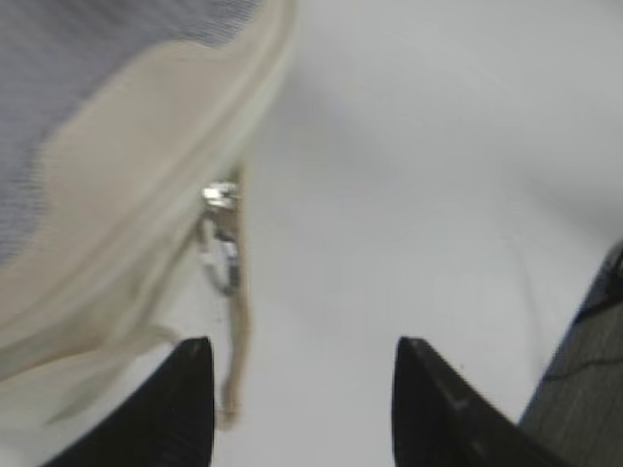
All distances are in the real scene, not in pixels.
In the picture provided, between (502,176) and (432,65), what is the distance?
0.064 m

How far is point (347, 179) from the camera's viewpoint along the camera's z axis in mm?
259

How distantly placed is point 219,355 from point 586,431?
3.637 feet

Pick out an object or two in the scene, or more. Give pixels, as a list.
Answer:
- thin cream strap (240, 357)

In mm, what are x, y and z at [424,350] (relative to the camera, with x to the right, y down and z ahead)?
(21, 22, 112)

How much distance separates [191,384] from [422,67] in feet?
0.758

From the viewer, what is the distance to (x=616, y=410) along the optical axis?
3.795ft

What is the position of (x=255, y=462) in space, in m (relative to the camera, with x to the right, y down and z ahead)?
(-0.019, 0.076, 0.200)

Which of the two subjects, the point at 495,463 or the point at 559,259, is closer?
the point at 495,463

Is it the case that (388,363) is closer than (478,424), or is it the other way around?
(478,424)

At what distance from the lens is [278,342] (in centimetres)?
22.2

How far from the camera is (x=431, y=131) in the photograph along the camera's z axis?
0.279 m

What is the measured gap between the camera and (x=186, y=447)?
0.095 m

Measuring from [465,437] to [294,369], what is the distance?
0.463ft

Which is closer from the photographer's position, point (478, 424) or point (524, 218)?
point (478, 424)

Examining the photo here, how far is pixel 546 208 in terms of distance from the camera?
0.278 meters

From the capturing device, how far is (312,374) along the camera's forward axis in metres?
0.220

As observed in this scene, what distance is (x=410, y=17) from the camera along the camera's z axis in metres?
0.295
